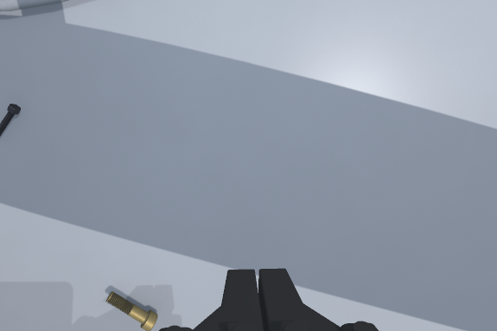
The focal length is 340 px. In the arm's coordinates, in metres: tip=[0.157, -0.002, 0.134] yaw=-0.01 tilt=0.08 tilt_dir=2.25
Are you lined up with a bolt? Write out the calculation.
Bolt: at (133, 311)
Spot straight below the gripper: (248, 188)
Error right in the picture ≈ -0.060 m
Error up in the picture ≈ -0.067 m
Picture right, in the arm's axes = (cos(yaw), sin(yaw)) = (cos(-0.01), sin(-0.01)) = (1.000, -0.010)
Picture up, in the arm's axes = (-sin(yaw), cos(yaw)) = (0.010, 1.000)
Move = error right × picture right + error up × picture up = -0.060 × (1.000, -0.010) + (-0.067) × (0.010, 1.000) = (-0.061, -0.066) m
Target = tip + move = (0.157, -0.002) + (-0.061, -0.066) = (0.096, -0.068) m
Distance to move = √((-0.061)² + (-0.066)²) = 0.090 m
Lined up (within 0.02 m)? 0.090 ≥ 0.02, so no
